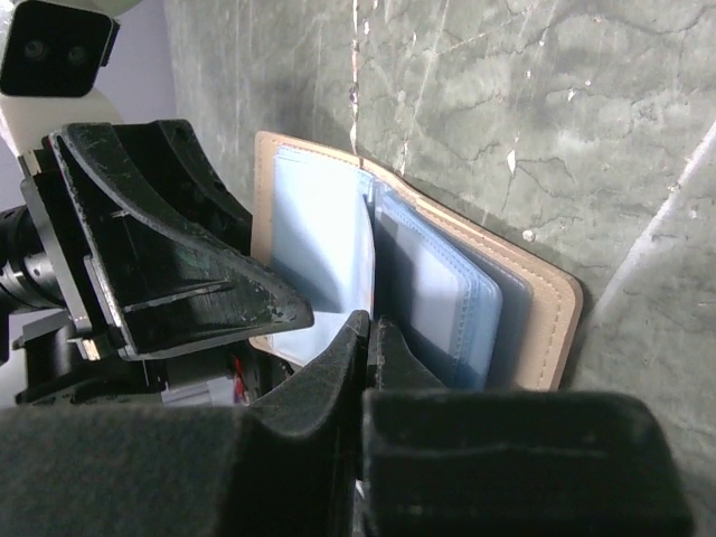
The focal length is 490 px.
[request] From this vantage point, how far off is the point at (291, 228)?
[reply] Depth: 0.196 metres.
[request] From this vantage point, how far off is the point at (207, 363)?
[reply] Depth: 0.413 metres.
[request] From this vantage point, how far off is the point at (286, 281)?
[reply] Depth: 0.202 metres.
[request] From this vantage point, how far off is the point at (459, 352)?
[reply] Depth: 0.134 metres.
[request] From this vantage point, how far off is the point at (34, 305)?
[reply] Depth: 0.257 metres.
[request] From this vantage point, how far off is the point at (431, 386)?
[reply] Depth: 0.087 metres.
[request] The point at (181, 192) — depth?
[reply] About 0.235 metres from the camera.
